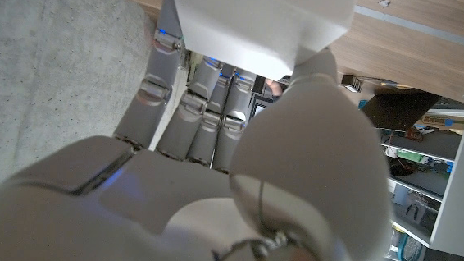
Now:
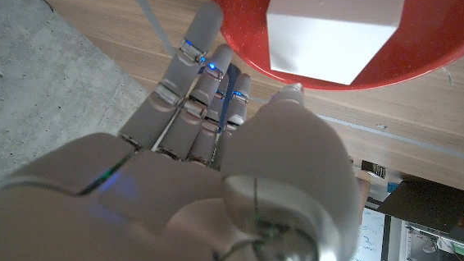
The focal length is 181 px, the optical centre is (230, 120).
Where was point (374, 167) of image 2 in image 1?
[353, 80]
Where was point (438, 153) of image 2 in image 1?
[428, 41]
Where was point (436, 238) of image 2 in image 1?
[386, 147]
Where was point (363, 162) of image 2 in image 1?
[344, 76]
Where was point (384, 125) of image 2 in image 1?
[389, 0]
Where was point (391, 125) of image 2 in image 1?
[396, 0]
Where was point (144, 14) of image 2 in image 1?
out of view
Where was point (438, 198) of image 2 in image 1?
[402, 105]
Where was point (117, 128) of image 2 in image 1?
[70, 30]
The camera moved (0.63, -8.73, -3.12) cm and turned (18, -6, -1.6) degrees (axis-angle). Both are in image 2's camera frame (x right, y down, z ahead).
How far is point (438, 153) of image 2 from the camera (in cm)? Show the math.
Match in image 1: (428, 41)
Lens distortion: small, but non-square pixels can throw off triangulation
Depth ≈ 38.7 cm
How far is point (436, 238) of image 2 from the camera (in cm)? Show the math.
Match in image 1: (386, 147)
Lens distortion: small, but non-square pixels can throw off triangulation
Depth ≈ 169.8 cm
